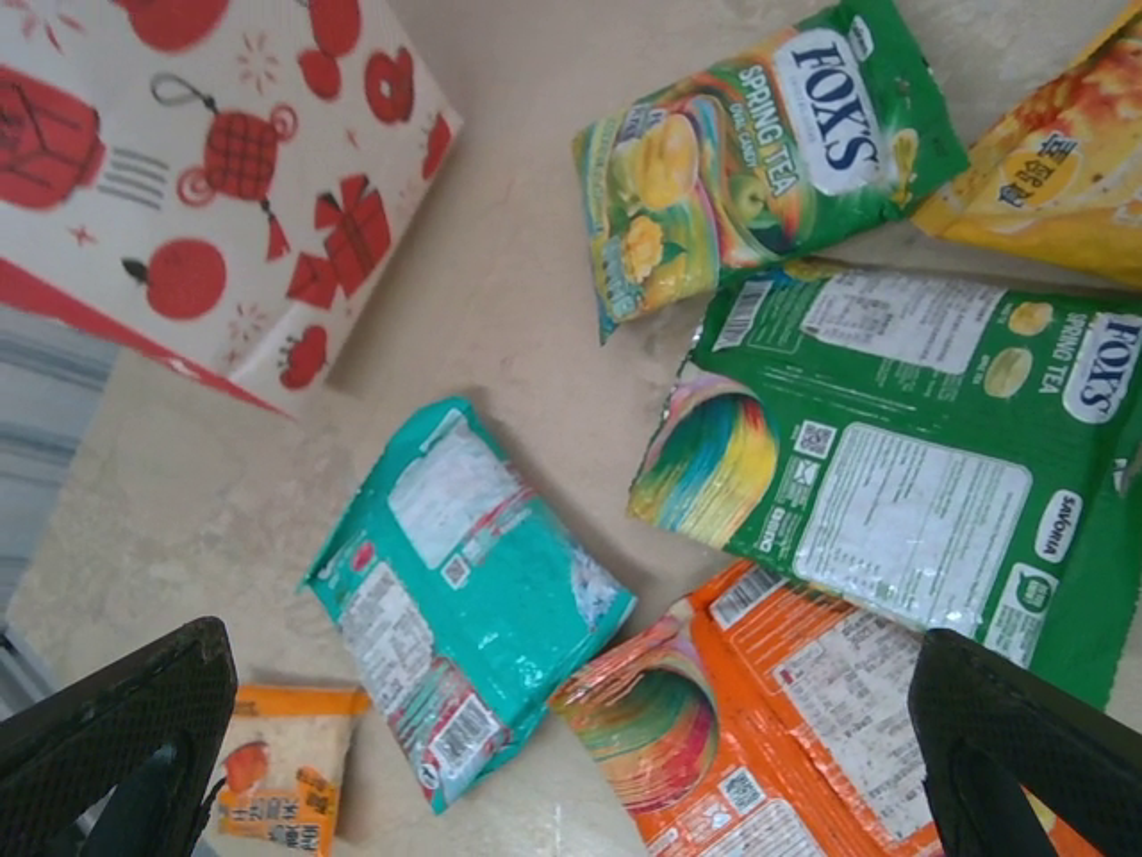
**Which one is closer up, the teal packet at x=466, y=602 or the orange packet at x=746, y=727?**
For the teal packet at x=466, y=602 versus the orange packet at x=746, y=727, closer to the camera is the orange packet.

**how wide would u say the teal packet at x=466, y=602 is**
Edge to edge, the teal packet at x=466, y=602 spans 123 mm.

